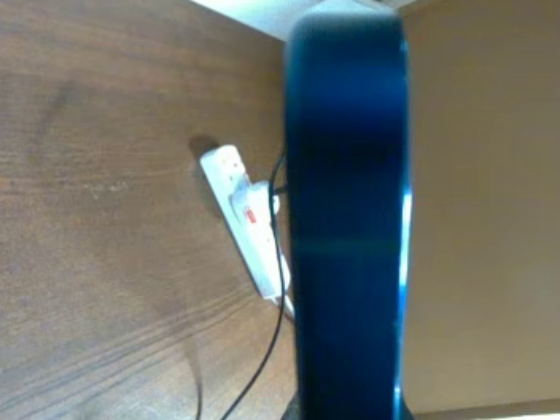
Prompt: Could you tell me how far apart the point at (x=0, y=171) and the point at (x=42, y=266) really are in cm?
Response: 7.8 centimeters.

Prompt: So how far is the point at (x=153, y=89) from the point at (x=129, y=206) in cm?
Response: 15.8 centimeters.

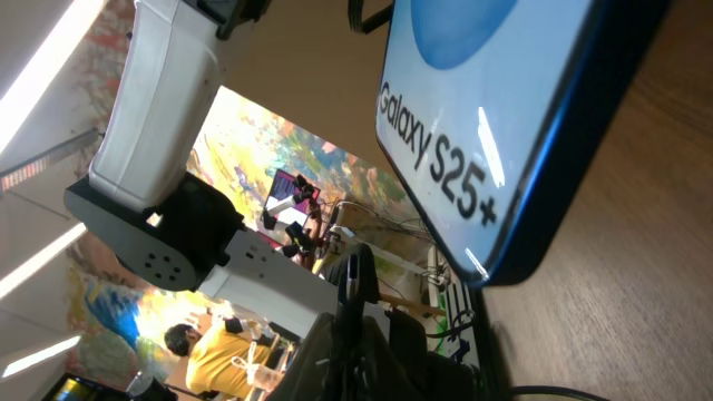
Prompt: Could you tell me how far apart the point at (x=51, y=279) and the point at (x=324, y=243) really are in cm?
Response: 263.9 centimeters.

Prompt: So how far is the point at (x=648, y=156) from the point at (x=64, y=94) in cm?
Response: 312.0 centimeters.

